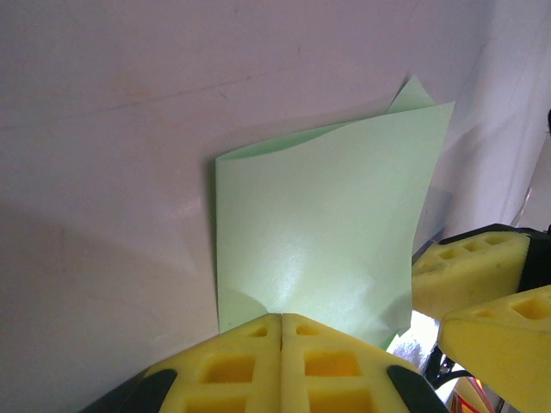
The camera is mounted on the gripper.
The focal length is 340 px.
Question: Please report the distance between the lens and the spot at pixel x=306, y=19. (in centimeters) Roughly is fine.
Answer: 7 cm

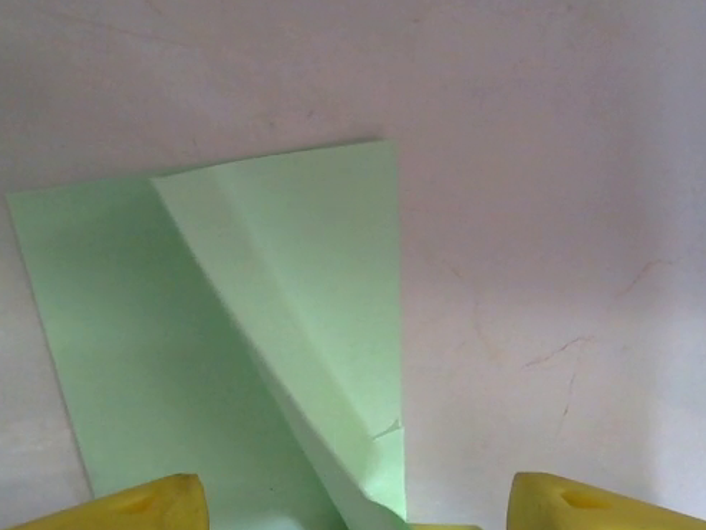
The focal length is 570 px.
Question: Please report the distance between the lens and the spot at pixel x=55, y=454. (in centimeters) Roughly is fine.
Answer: 13 cm

